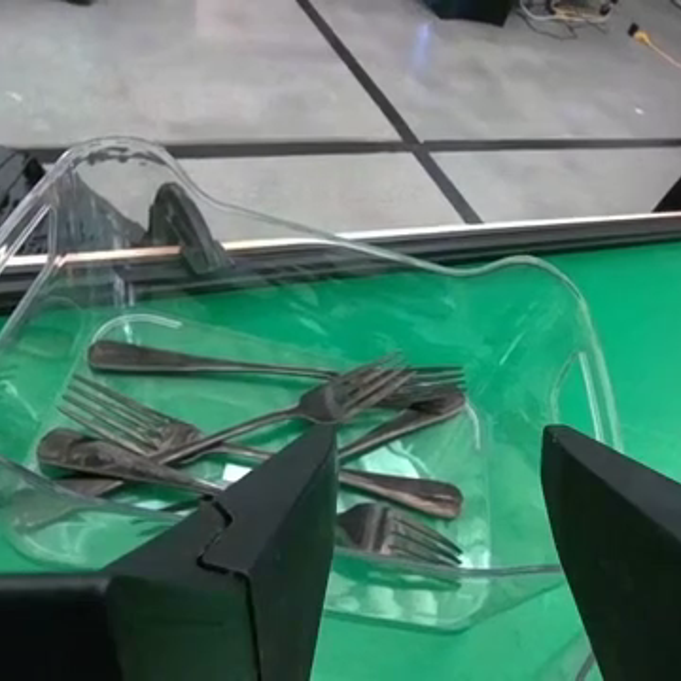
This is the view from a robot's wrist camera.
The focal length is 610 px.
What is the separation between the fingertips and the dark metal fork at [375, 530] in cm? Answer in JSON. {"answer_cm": 20.4}
